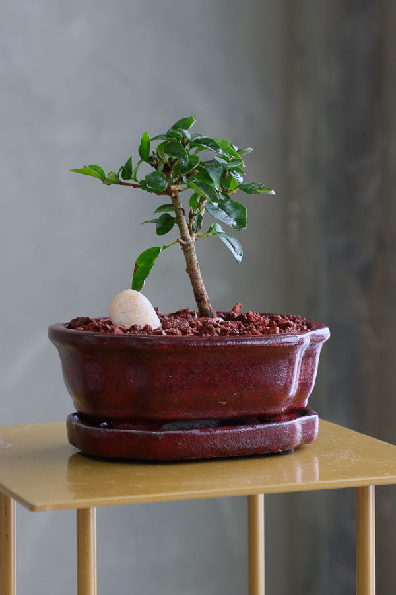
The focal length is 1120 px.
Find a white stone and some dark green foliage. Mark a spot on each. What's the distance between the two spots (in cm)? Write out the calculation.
White stone: at (132, 310), depth ~ 84.3 cm
Dark green foliage: at (182, 178), depth ~ 86.7 cm
Difference across the image ~ 10.8 cm
Depth difference = 86.7 - 84.3 = 2.4 cm
Total distance = sqrt(difference across the image**2 + depth difference**2) = sqrt(10.8**2 + 2.4**2) = 11.1 cm
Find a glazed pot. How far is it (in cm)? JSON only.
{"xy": [187, 383], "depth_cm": 79.9}
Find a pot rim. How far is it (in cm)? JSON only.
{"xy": [191, 340], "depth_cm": 78.8}
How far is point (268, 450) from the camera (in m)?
0.824
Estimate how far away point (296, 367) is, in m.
0.829
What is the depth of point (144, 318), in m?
0.843
